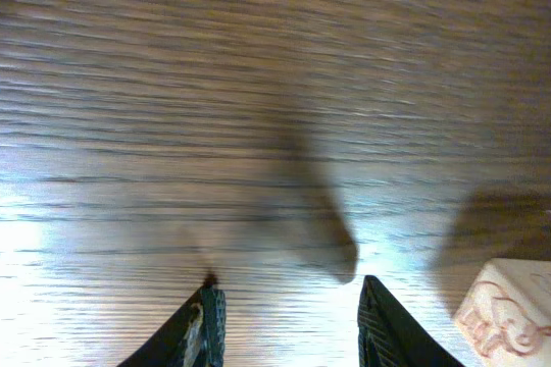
gripper tip distance to the elephant-printed wooden cube at (x=531, y=312) ... 2.8 inches
